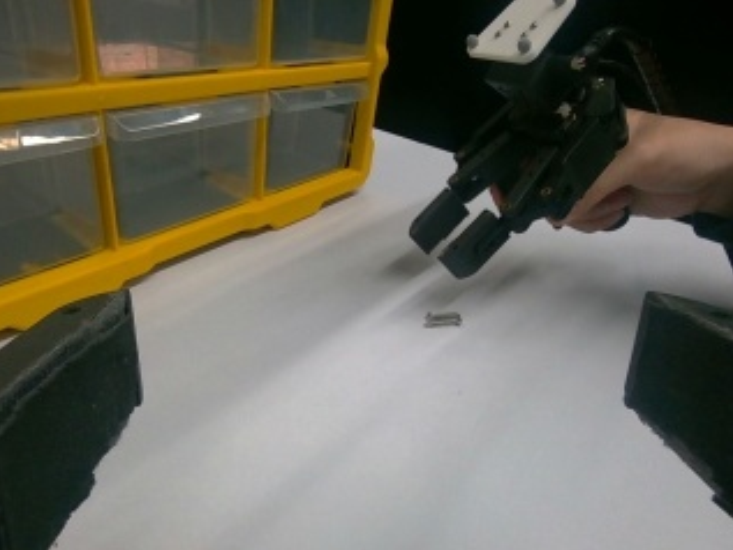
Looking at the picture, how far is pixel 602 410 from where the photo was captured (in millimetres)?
276

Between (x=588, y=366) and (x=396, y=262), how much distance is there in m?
0.146

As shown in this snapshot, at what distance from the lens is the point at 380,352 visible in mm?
288

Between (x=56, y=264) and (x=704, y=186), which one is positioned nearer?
(x=56, y=264)

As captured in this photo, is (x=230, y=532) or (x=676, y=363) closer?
(x=676, y=363)

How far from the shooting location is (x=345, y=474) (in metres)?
0.216

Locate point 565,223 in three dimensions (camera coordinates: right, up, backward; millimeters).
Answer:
(126, 33, -327)

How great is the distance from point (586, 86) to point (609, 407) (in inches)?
6.88

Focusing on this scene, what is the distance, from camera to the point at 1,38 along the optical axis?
20.5 centimetres

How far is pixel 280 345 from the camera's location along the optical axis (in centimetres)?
28.0

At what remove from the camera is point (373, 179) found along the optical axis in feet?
1.677

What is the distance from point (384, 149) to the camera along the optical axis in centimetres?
59.7

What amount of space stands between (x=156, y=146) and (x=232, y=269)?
92 mm

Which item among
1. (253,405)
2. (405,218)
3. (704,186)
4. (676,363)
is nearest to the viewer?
(676,363)

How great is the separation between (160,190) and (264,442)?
0.173 metres

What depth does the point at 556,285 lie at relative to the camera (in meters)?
0.384

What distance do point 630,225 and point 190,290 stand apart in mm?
420

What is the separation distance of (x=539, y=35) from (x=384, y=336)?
0.183m

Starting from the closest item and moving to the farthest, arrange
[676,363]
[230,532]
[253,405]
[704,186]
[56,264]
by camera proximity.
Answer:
[676,363]
[230,532]
[253,405]
[56,264]
[704,186]

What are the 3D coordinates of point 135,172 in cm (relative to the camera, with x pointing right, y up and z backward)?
(-13.4, 6.0, -28.3)

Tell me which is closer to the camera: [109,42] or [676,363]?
[676,363]

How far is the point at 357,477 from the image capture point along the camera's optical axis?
216mm

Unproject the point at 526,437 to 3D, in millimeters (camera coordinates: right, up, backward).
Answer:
(78, -80, -251)
